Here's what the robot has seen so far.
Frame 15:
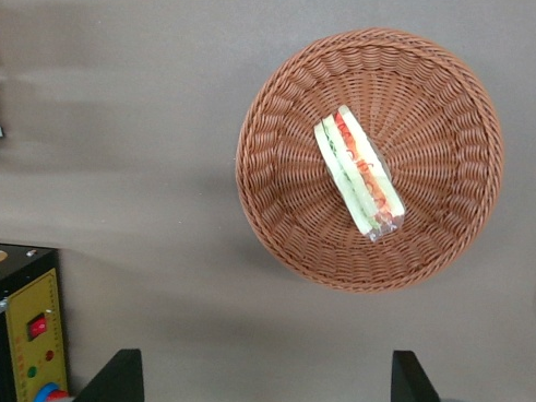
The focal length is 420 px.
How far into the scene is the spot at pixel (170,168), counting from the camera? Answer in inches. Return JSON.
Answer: {"answer_in": 22}
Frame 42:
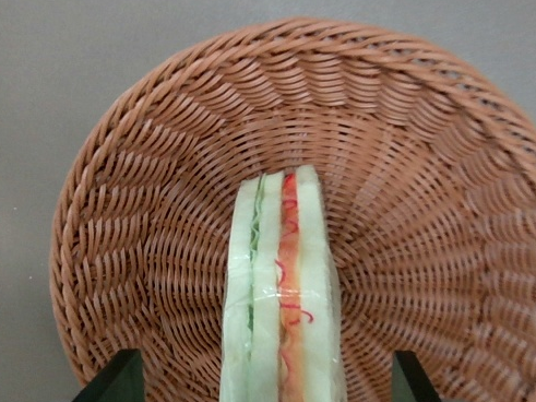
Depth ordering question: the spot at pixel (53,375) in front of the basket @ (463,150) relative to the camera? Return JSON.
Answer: {"answer": false}
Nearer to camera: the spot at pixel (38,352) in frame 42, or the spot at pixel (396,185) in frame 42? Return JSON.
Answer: {"answer": "spot at pixel (396,185) in frame 42"}
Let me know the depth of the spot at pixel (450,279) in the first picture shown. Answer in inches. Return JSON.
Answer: {"answer_in": 21}
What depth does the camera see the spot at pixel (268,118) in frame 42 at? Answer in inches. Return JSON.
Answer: {"answer_in": 10}
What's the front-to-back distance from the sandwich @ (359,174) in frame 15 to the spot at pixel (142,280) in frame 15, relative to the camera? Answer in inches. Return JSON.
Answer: {"answer_in": 6}
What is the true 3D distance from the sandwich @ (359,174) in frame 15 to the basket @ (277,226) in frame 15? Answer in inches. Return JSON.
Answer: {"answer_in": 5}
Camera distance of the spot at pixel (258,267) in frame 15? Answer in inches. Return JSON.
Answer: {"answer_in": 22}
